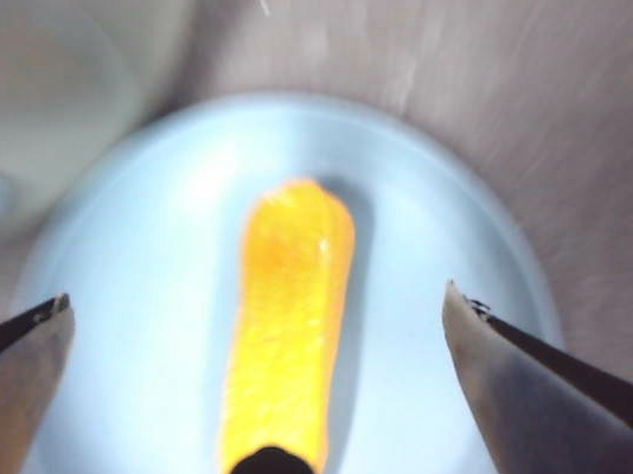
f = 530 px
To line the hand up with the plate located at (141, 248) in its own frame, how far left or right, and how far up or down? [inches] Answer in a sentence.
You'd move 2.1 inches left and 1.2 inches down.
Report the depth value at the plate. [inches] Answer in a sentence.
The plate sits about 9.2 inches away.
